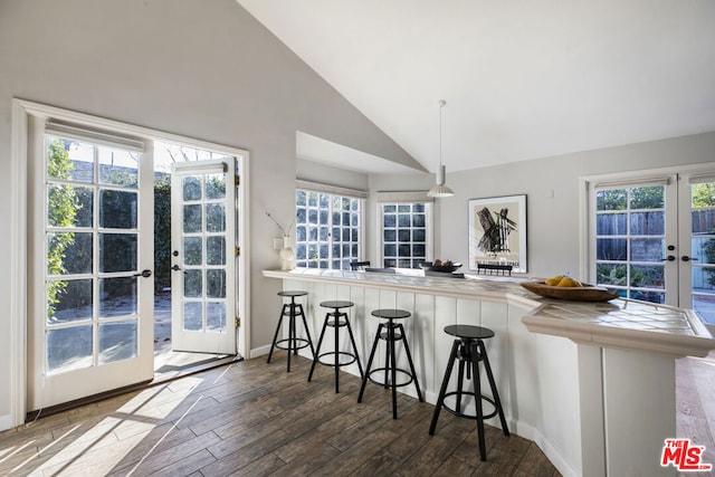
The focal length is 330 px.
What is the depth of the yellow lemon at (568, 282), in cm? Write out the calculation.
Edge pixels: (557, 285), (582, 285)
Actual size ≈ 12.8 cm
Size in pixels = 582 - 557 = 25 px
Depth = focal length * actual size / size in pixels = 330 * 12.8 / 25 = 169.0 cm
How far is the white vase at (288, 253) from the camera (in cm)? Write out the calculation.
Edge pixels: (287, 235), (287, 270)
Actual size ≈ 36.8 cm
Size in pixels = 270 - 235 = 35 px
Depth = focal length * actual size / size in pixels = 330 * 36.8 / 35 = 347.0 cm
